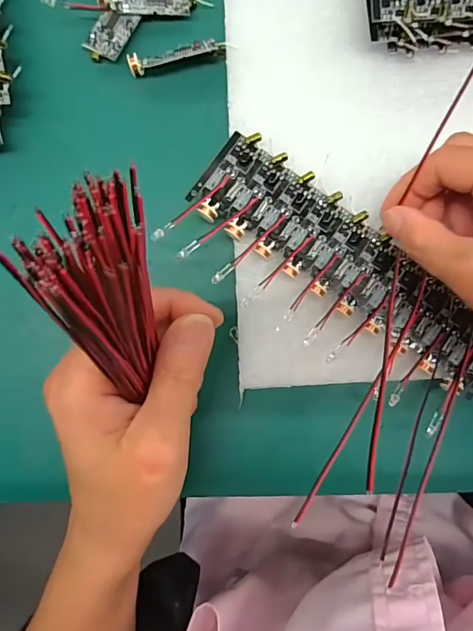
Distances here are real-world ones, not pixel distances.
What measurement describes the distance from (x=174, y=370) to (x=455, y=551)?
284mm

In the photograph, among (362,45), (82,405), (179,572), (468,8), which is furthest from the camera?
(179,572)

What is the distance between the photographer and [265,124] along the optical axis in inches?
8.29

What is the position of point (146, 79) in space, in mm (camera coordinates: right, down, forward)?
(-44, -117, 224)

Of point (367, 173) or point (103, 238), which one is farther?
point (367, 173)

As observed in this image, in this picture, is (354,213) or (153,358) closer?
(153,358)

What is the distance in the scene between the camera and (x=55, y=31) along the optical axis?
0.710 ft

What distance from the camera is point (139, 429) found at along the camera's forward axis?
0.523ft

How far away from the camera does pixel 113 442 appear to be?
0.519ft

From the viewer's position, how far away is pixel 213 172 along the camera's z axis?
209 mm

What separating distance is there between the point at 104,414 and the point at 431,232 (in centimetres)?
14.2

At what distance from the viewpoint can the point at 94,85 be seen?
22.3 cm

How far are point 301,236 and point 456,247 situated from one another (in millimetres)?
70

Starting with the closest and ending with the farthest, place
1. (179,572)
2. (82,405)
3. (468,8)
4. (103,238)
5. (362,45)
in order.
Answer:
(103,238) → (82,405) → (468,8) → (362,45) → (179,572)

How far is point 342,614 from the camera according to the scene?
0.632ft

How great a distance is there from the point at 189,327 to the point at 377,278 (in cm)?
9.9

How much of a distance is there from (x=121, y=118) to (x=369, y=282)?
0.15 metres

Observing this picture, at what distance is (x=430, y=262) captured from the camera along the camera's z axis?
0.17 m

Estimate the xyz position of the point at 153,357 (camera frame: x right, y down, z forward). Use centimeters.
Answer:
(-3.0, 1.5, 16.5)

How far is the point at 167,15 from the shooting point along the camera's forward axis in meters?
0.22

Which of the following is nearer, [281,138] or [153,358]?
[153,358]

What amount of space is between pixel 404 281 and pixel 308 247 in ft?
0.16

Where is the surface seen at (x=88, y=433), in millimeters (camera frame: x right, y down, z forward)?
(-50, 40, 156)
